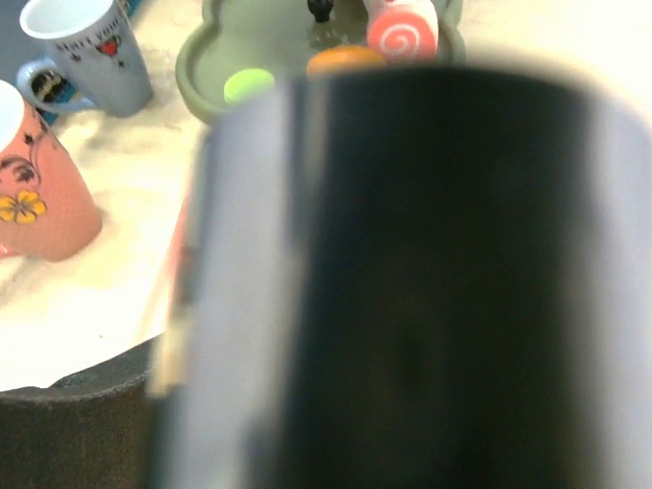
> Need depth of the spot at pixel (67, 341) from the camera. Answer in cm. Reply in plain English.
The spot at pixel (67, 341) sits 28.6 cm from the camera.
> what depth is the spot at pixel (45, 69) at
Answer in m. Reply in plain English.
The spot at pixel (45, 69) appears at a camera distance of 0.330 m.
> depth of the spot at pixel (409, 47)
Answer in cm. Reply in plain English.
The range from the camera to the spot at pixel (409, 47) is 36.5 cm.
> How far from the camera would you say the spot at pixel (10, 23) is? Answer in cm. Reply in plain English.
The camera is separated from the spot at pixel (10, 23) by 41.3 cm.
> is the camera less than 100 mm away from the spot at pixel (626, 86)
no
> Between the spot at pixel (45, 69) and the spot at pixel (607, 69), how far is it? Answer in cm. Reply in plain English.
Going straight from the spot at pixel (607, 69) to the spot at pixel (45, 69) covers 43.6 cm.
